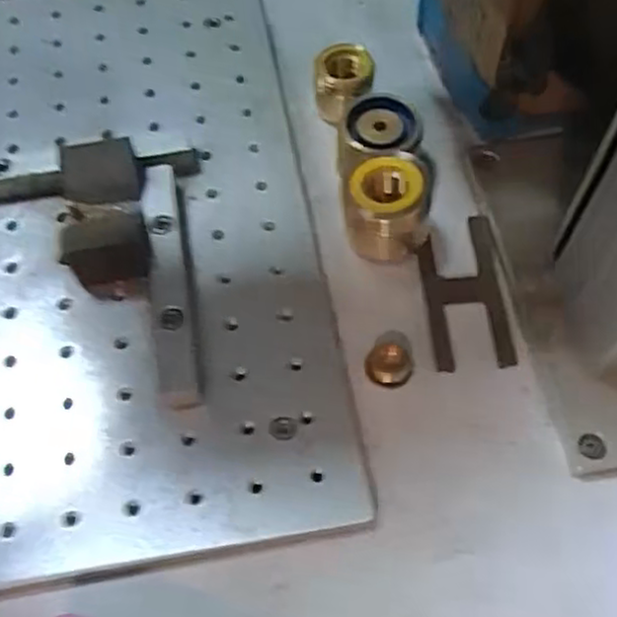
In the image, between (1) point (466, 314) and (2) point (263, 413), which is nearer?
(2) point (263, 413)

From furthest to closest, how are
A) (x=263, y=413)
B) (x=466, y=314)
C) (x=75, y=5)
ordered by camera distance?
(x=75, y=5) → (x=466, y=314) → (x=263, y=413)

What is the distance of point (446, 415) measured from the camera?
1.016ft

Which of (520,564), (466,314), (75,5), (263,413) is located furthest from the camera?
(75,5)

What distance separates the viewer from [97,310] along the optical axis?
330 millimetres

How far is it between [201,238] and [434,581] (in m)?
0.185

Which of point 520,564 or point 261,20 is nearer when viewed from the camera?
point 520,564

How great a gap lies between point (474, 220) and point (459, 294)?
0.042 m

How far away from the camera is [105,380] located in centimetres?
31.4

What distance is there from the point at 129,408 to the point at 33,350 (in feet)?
0.176

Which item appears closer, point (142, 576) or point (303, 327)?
point (142, 576)

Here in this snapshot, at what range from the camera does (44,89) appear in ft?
1.302

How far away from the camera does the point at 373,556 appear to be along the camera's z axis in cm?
28.0

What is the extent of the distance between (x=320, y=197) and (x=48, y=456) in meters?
0.178

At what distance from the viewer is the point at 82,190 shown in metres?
0.340

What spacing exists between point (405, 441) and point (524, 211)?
128 millimetres

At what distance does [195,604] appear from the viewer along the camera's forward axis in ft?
0.897

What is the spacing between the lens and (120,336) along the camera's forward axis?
324 millimetres

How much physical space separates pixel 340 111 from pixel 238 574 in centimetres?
23.4

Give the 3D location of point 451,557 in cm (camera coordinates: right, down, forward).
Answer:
(5.5, 9.6, 27.6)

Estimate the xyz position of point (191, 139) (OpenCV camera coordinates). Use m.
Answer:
(-0.062, -0.088, 0.378)

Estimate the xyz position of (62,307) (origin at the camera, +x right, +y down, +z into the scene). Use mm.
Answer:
(-114, 0, 331)

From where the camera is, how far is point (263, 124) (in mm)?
383
